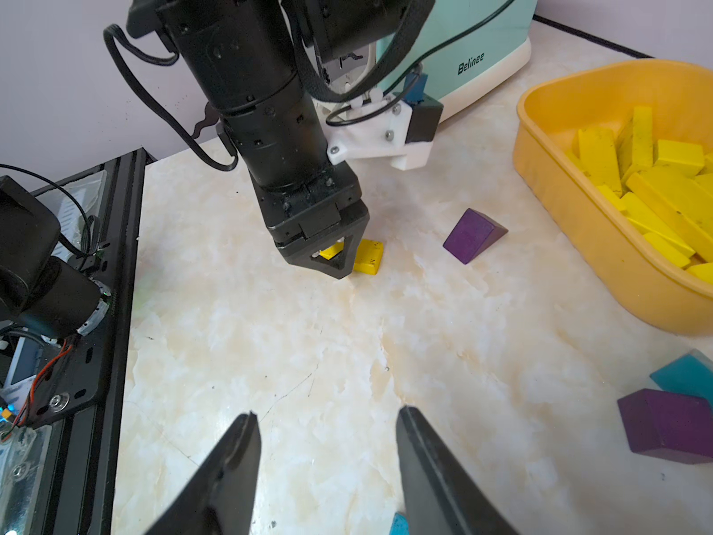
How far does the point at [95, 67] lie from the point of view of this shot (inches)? 15.6 in from the camera.
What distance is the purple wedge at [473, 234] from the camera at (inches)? It's about 11.3 in away.
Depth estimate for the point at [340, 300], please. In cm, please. That's 28.7 cm.
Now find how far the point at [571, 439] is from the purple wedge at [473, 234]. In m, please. ~0.155 m
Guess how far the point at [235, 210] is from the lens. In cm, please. The camera is 37.4 cm from the point at [235, 210].
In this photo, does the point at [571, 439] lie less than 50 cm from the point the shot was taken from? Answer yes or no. Yes.
